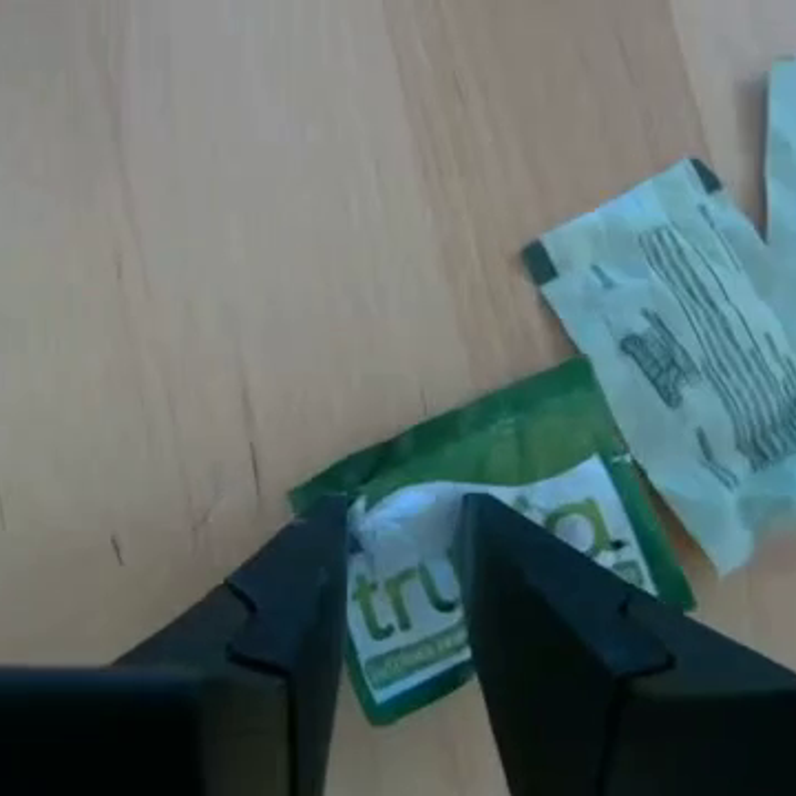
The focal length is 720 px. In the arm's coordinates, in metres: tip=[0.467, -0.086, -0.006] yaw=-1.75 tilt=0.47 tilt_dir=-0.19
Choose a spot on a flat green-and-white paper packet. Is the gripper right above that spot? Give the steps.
Flat green-and-white paper packet: at (414, 589)
Spot straight below the gripper: (383, 529)
Offset right in the picture ≈ 0.005 m
Offset up in the picture ≈ -0.009 m
Picture right, in the arm's axes = (cos(yaw), sin(yaw)) = (cos(-1.75), sin(-1.75)) = (-0.178, -0.984)
Picture up, in the arm's axes = (-sin(yaw), cos(yaw)) = (0.984, -0.178)
Move = offset right * picture right + offset up * picture up = 0.005 * (-0.178, -0.984) + (-0.009) * (0.984, -0.178) = (-0.010, -0.003) m
New position = tip + move = (0.467, -0.086) + (-0.010, -0.003) = (0.457, -0.089) m
Distance to move = sqrt((-0.010)^2 + (-0.003)^2) = 0.010 m
Lined up (within 0.02 m)? 0.010 < 0.02, so yes
